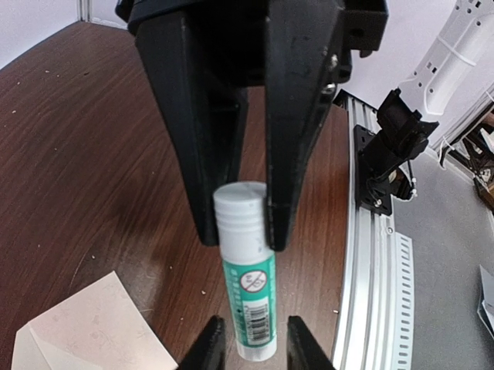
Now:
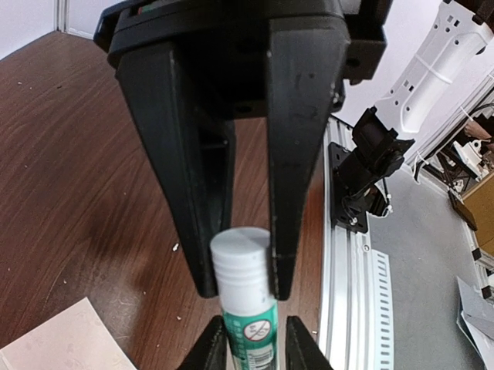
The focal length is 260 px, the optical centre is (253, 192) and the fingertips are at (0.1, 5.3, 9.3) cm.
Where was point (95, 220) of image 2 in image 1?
[123, 198]
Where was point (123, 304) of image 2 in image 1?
[150, 278]
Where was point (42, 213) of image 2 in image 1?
[72, 192]
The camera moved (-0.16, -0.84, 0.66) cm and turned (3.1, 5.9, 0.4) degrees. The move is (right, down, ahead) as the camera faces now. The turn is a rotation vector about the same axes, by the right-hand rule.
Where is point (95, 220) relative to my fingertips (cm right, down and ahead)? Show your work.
Match in image 1: (123, 198)
Lens distortion: too large to triangulate
Depth by eye: about 24.5 cm
Right of the camera: about -17.2 cm
Down from the camera: about 3.0 cm
From the fingertips = (right, down, depth) - fingertips = (-17.2, 3.0, 24.5) - (0.1, 5.3, 9.3) = (-17.3, -2.3, 15.2) cm
Is that point where the fingertips would close? no
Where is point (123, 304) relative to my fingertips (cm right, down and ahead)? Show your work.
Match in image 1: (150, 278)
Lens distortion: too large to triangulate
Depth by eye: about 21.1 cm
Right of the camera: about -12.4 cm
Down from the camera: about 10.7 cm
From the fingertips = (right, down, depth) - fingertips = (-12.4, 10.7, 21.1) - (0.1, 5.3, 9.3) = (-12.5, 5.4, 11.8) cm
Is that point where the fingertips would close? no
